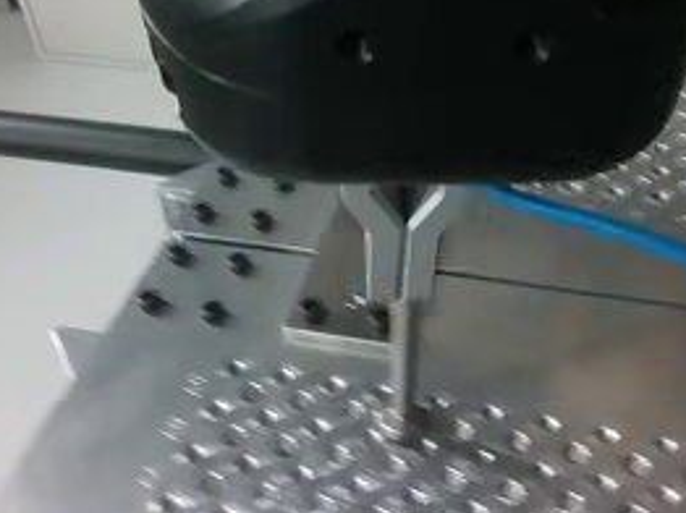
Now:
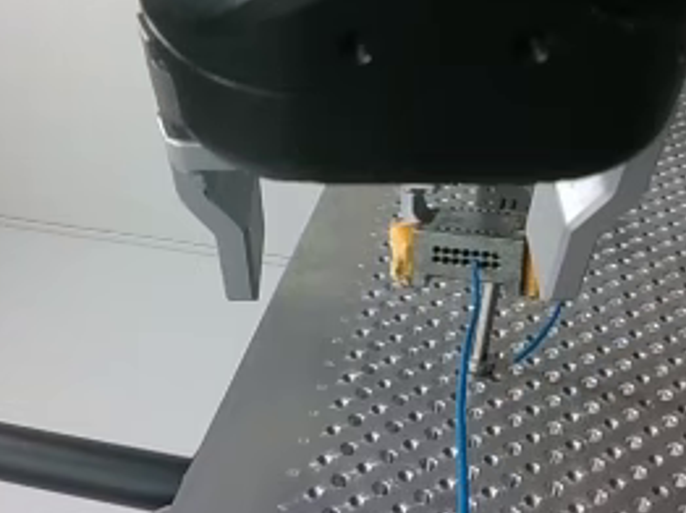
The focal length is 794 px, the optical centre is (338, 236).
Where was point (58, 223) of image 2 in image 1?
[129, 59]
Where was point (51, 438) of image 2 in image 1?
[105, 126]
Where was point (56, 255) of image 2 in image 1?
[129, 89]
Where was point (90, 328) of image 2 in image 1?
hidden
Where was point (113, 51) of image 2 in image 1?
out of view
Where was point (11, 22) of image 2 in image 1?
out of view
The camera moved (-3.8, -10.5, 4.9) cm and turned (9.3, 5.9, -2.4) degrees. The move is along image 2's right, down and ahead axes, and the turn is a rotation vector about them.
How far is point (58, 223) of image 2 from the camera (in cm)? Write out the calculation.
Same point in image 1: (129, 59)
Lens distortion: small
With the camera's turn undone = (129, 59) rotated by (-9.3, -5.9, 2.4) degrees = (50, 177)
Disparity in y = 177 − 223 = -46 px
Pixels from centre = 177 − 236 = -59 px
Depth = (focal length × move down − pixels from centre × move ahead) / disparity = (794 × (-10.5) − (-59) × 4.9) / (-46) = (-8337 − (-289.1)) / (-46) = -8047.9 / (-46) = 175.0 cm
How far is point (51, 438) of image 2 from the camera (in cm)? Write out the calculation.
Same point in image 1: (105, 126)
Lens distortion: small
With the camera's turn undone = (105, 126) rotated by (-9.3, -5.9, 2.4) degrees = (18, 242)
Disparity in y = 242 − 438 = -196 px
Pixels from centre = 242 − 236 = 6 px
Depth = (focal length × move down − pixels from centre × move ahead) / disparity = (794 × (-10.5) − 6 × 4.9) / (-196) = (-8337 − 29.4) / (-196) = -8366.4 / (-196) = 42.7 cm
